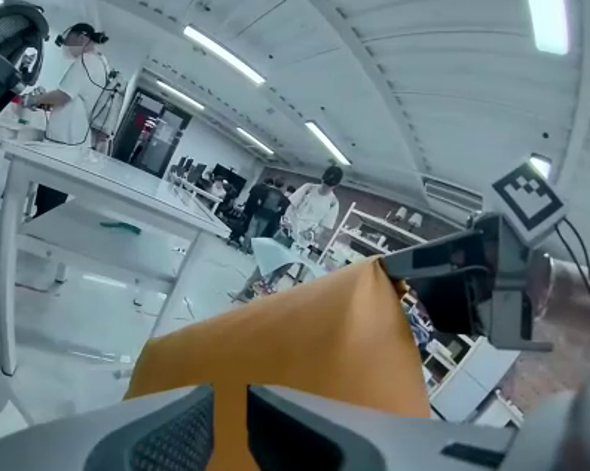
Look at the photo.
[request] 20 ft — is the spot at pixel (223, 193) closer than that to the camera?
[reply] yes
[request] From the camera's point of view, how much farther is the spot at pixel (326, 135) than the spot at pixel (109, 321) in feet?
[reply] 9.4
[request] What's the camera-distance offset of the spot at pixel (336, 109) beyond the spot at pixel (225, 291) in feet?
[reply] 4.2
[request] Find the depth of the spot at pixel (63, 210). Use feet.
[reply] 1.7
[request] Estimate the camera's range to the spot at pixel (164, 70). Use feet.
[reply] 12.4
